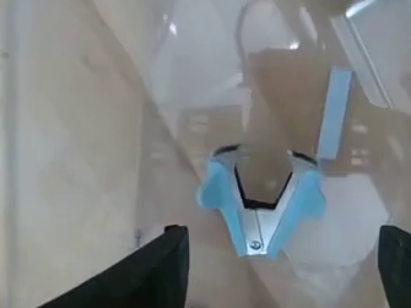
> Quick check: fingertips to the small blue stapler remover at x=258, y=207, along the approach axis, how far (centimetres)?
6.4 centimeters
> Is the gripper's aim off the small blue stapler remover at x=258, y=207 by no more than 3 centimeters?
Yes
